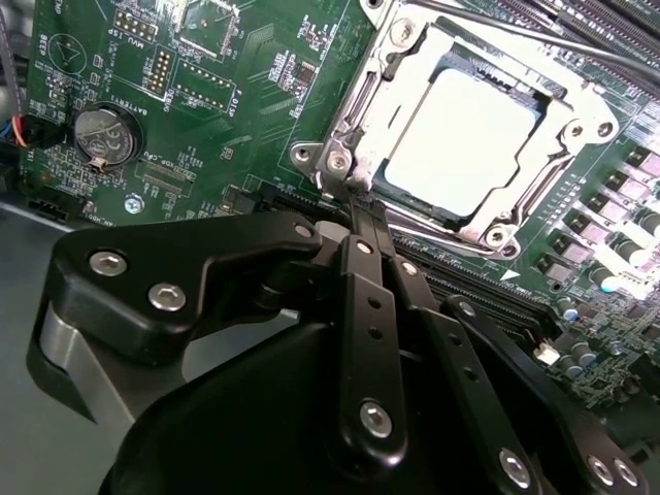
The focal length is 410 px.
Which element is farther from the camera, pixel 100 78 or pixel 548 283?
pixel 548 283

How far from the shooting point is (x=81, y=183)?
0.519 ft

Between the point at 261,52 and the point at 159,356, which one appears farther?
the point at 261,52

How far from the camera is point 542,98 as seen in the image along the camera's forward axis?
137mm

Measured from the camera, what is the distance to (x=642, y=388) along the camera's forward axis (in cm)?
20.4

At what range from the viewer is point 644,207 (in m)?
0.16

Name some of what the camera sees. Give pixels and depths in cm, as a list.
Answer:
- cpu [460, 129]: 13.9 cm
- lowered cover [541, 180]: 15.1 cm

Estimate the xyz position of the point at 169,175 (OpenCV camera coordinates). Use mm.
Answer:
(-61, -27, 156)

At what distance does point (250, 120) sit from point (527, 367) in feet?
0.38

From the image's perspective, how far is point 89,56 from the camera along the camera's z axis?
13.6 centimetres

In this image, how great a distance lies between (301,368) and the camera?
75mm

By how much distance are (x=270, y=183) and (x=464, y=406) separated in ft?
0.36

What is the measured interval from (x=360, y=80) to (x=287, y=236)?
2.46 inches

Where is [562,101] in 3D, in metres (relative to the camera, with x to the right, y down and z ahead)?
(0.079, -0.049, 0.137)

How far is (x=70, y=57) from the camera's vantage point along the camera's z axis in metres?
0.14

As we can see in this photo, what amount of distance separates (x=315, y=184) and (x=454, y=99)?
57mm

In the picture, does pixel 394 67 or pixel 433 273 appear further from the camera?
pixel 433 273

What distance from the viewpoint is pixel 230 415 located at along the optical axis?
61 mm
